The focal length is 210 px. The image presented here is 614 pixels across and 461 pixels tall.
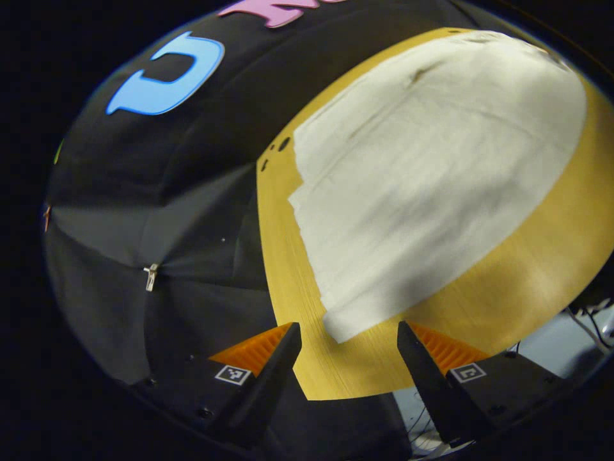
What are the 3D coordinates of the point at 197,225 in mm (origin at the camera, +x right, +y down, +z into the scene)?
(-372, -22, 623)

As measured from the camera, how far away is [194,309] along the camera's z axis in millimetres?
552

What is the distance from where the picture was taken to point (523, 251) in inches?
3.35

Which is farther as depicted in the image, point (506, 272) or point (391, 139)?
point (391, 139)

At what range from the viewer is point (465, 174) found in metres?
0.138

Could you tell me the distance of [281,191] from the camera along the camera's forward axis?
16.43 inches

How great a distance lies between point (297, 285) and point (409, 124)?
0.285 metres

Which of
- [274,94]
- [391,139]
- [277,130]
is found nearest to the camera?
[391,139]

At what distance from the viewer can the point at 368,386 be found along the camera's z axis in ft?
0.446

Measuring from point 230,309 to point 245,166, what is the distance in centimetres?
55.5

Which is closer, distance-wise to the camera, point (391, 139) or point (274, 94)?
point (391, 139)

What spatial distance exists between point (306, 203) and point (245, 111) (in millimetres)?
427

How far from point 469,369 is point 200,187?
2.440 ft

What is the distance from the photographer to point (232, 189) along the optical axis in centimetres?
67.0

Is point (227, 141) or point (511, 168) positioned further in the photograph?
point (227, 141)

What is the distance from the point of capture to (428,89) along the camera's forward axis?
0.194m

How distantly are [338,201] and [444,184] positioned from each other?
0.435ft

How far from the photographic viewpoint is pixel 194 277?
60.7 centimetres

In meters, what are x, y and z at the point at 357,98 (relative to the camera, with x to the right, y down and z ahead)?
(0.084, -0.304, 0.326)

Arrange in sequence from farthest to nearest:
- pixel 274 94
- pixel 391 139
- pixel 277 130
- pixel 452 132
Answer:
pixel 277 130 > pixel 274 94 > pixel 391 139 > pixel 452 132

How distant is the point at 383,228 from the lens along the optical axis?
188 mm

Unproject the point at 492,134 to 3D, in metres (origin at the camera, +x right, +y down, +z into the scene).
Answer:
(0.177, -0.116, 0.118)

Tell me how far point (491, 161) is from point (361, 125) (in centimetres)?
21.8
